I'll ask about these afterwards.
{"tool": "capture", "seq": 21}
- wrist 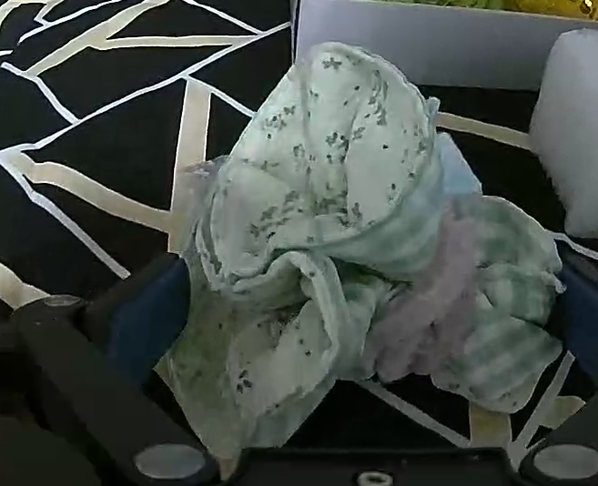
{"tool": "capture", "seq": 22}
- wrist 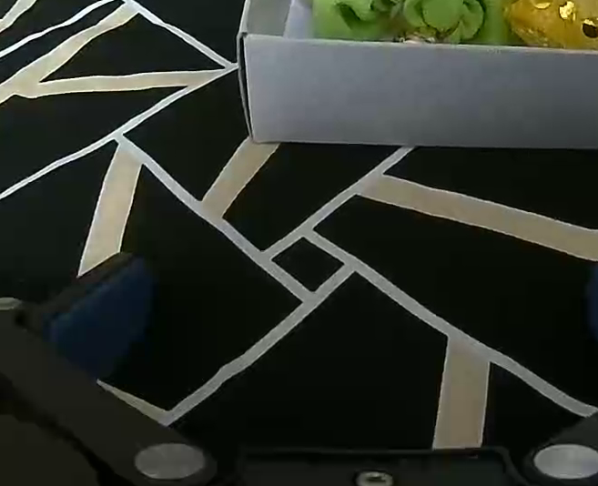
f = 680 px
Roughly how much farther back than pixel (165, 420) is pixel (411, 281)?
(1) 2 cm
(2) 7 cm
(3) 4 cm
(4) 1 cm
1
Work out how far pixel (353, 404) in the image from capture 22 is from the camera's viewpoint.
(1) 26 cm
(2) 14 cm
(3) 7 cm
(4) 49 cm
2
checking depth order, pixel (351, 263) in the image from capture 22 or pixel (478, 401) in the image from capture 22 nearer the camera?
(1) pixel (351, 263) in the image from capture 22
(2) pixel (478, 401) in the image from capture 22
2
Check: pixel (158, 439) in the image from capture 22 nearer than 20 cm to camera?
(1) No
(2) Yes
2
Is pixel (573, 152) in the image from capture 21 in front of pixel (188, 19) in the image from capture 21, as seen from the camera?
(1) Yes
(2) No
1
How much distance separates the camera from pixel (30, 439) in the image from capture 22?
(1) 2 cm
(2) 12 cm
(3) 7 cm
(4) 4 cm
3
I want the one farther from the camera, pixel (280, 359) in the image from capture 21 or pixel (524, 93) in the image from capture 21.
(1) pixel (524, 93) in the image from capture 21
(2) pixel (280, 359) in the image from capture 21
1
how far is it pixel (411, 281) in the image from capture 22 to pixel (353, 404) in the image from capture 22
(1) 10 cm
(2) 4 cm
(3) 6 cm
2
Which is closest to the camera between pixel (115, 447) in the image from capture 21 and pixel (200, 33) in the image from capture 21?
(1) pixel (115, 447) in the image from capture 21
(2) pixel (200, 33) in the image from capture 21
1
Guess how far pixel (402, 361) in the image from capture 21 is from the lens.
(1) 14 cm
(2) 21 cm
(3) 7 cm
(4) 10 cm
1
